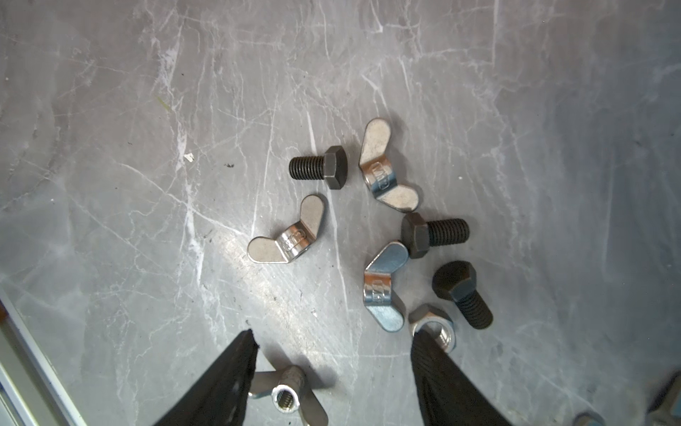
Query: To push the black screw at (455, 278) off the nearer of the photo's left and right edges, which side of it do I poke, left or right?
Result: left
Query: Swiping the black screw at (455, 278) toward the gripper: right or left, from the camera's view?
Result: left
